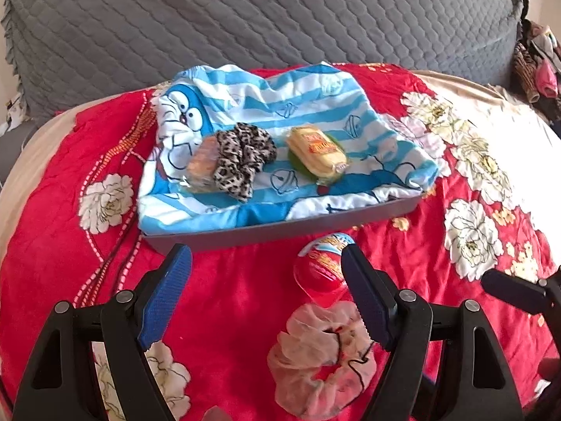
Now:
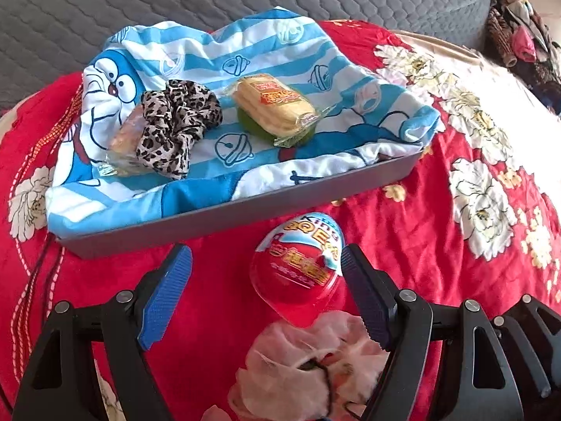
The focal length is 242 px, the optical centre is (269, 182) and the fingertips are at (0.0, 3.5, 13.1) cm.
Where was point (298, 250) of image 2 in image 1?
[328, 255]
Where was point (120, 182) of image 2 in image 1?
[194, 197]
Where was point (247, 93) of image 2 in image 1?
[298, 141]
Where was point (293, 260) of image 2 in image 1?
[324, 261]
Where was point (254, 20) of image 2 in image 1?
[303, 73]
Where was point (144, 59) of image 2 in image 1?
[212, 97]
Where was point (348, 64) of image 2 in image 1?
[375, 118]
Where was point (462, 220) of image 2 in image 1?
[451, 248]
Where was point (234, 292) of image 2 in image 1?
[280, 283]
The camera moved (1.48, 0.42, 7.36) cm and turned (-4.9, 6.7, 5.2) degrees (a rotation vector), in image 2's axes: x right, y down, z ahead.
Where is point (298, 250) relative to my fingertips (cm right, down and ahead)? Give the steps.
Match in image 1: (328, 255)
Lens distortion: too large to triangulate
Depth by eye ≈ 12.2 cm
Right of the camera ≈ 1.5 cm
Down from the camera ≈ 3.6 cm
From the fingertips = (right, down, depth) - fingertips = (1.5, 3.6, 12.2) - (0.0, 3.5, 13.1) = (1.5, 0.1, -0.9) cm
Between the fingers? yes
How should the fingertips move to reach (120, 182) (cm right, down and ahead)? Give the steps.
Match in image 1: (194, 197)
Lens distortion: too large to triangulate
Depth by eye ≈ 18.2 cm
Right of the camera ≈ -12.9 cm
Down from the camera ≈ 0.0 cm
From the fingertips = (right, down, depth) - fingertips = (-12.9, 0.0, 18.2) - (0.0, 3.5, 13.1) = (-12.9, -3.5, 5.1) cm
Between the fingers? no
